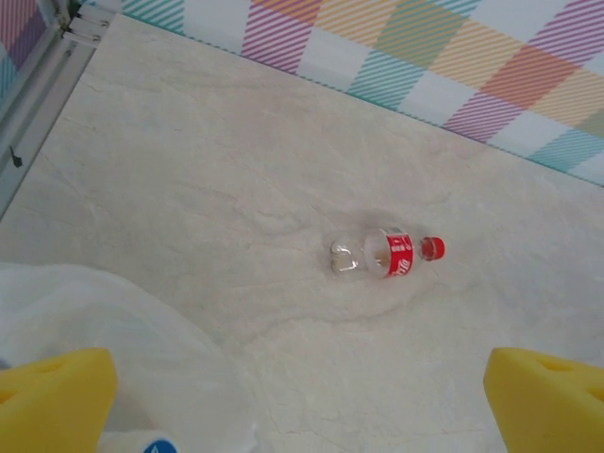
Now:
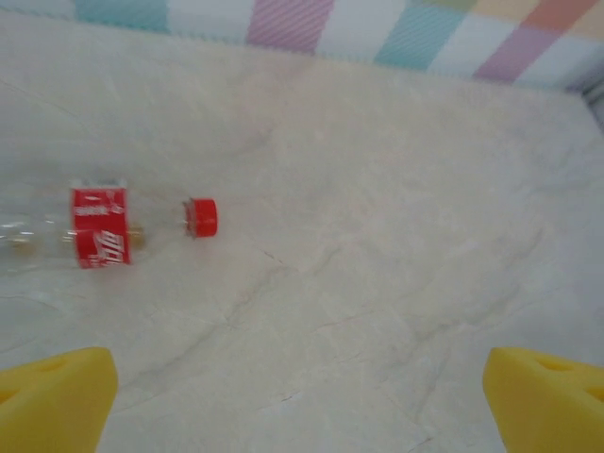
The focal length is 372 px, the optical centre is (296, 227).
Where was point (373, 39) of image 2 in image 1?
[533, 143]
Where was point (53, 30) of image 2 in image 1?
[336, 99]
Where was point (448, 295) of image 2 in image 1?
[545, 339]
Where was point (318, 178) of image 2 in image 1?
[474, 234]
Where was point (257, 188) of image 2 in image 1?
[435, 229]
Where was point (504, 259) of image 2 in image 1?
[593, 330]
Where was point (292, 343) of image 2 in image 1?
[440, 331]
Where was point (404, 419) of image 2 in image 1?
hidden
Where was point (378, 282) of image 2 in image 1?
[499, 313]
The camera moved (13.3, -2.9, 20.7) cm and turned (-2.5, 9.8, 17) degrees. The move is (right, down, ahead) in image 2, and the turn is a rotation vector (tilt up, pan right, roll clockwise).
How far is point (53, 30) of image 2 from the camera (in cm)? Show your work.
Same point in image 1: (336, 99)
Lens distortion: small
Corrected for the turn = (336, 99) rotated by (2.5, -9.8, -17) degrees = (231, 83)
Shift in x = 231 - 53 = 178 px
Pixels from centre = 231 - 296 = -65 px
Depth = (focal length * move right - pixels from centre * move ahead) / shift = (372 * 13.3 - (-65) * 20.7) / 178 = (4947.6 - (-1345.5)) / 178 = 6293.1 / 178 = 35.4 cm
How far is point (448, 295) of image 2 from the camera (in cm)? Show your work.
Same point in image 1: (545, 339)
Lens distortion: small
Corrected for the turn = (545, 339) rotated by (2.5, -9.8, -17) degrees = (477, 251)
Shift in y = 251 - 295 = -44 px
Pixels from centre = 251 - 227 = 24 px
Depth = (focal length * move down - pixels from centre * move ahead) / shift = (372 * (-2.9) - 24 * 20.7) / (-44) = (-1078.8 - 496.8) / (-44) = -1575.6 / (-44) = 35.8 cm
